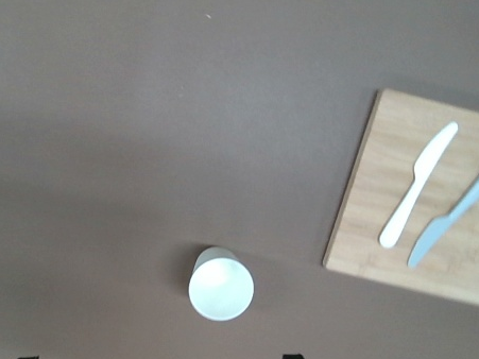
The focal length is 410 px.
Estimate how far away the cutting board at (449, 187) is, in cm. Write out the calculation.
Physical span ~ 24.2 cm
Endpoints: (423, 291), (469, 110)
Span in pixels = sqrt((469 - 423)**2 + (291 - 110)**2) = 187 px
Depth = focal length * physical span / span in pixels = 410 * 24.2 / 187 = 53.1 cm
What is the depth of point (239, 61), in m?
0.505
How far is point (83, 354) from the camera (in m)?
0.588
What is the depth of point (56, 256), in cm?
55.8
